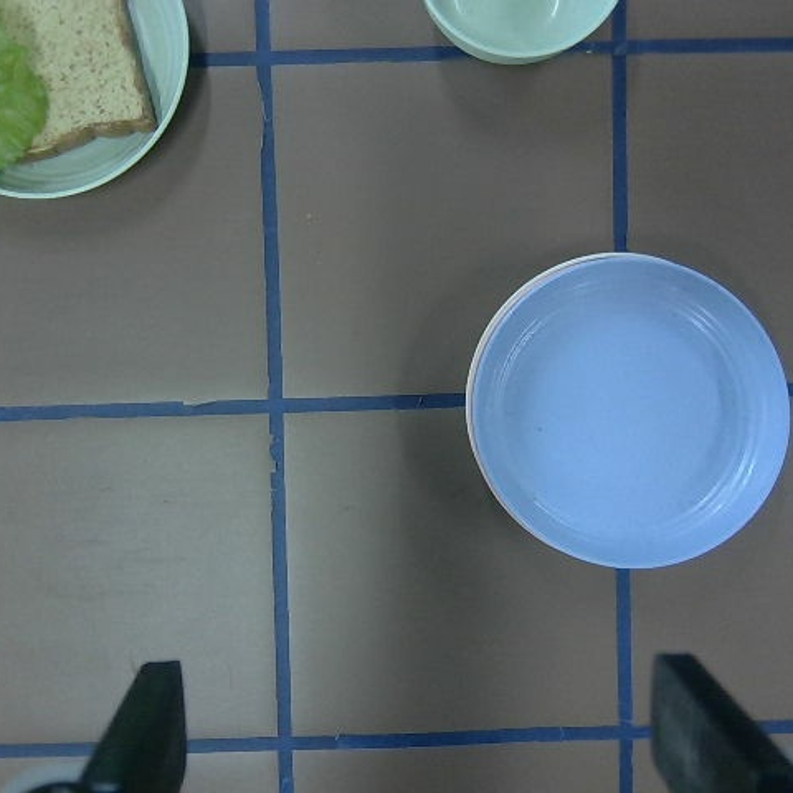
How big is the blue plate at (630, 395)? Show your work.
True span ≈ 21.7 cm
Edges: (483, 338), (773, 483)
Span in pixels = sqrt((773 - 483)^2 + (483 - 338)^2) = 324 px
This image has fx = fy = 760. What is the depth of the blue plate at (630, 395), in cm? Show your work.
Distance from the camera = focal length * true span / span in pixels = 760 * 21.7 / 324 = 50.9 cm
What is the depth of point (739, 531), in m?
0.544
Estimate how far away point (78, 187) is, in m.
0.514
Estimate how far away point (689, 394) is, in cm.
53.4
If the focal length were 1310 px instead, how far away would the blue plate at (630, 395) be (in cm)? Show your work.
Distance from the camera = focal length * true span / span in pixels = 1310 * 21.7 / 324 = 87.7 cm
